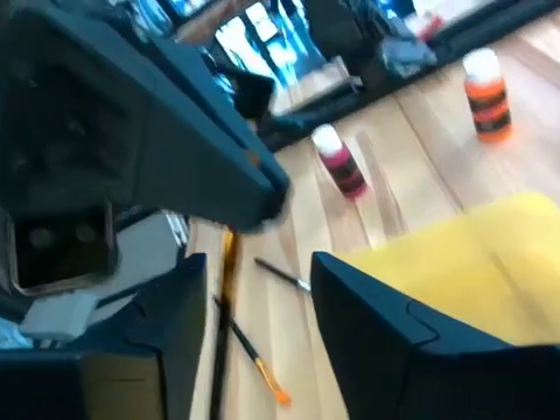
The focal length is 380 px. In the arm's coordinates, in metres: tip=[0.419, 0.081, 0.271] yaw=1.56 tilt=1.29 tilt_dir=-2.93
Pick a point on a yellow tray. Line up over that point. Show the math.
Yellow tray: pixel (504, 267)
Spot straight below the gripper: (267, 271)
Gap right in the picture ≈ 0.082 m
Gap up in the picture ≈ 0.146 m
Picture right, in the arm's axes = (cos(yaw), sin(yaw)) = (cos(1.56), sin(1.56)) = (0.011, 1.000)
Picture up, in the arm's axes = (-sin(yaw), cos(yaw)) = (-1.000, 0.011)
Move = gap right × picture right + gap up × picture up = 0.082 × (0.011, 1.000) + 0.146 × (-1.000, 0.011) = (-0.145, 0.084) m
Goal = tip + move = (0.419, 0.081) + (-0.145, 0.084) = (0.274, 0.165) m
Distance to move = √((-0.145)² + 0.084²) = 0.168 m
Lined up before moving (within 0.02 m)? 0.168 ≥ 0.02, so no
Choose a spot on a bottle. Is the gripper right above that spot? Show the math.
Bottle: pixel (335, 155)
Spot straight below the gripper: (267, 271)
Gap right in the picture ≈ -0.006 m (measured parallel to the ground, though from here the point appears right of the landing spot)
Gap up in the picture ≈ 0.295 m
Picture right, in the arm's axes = (cos(yaw), sin(yaw)) = (cos(1.56), sin(1.56)) = (0.011, 1.000)
Picture up, in the arm's axes = (-sin(yaw), cos(yaw)) = (-1.000, 0.011)
Move = gap right × picture right + gap up × picture up = -0.006 × (0.011, 1.000) + 0.295 × (-1.000, 0.011) = (-0.295, -0.003) m
Goal = tip + move = (0.419, 0.081) + (-0.295, -0.003) = (0.124, 0.078) m
Distance to move = √((-0.295)² + (-0.003)²) = 0.295 m
Lined up (within 0.02 m)? 0.295 ≥ 0.02, so no
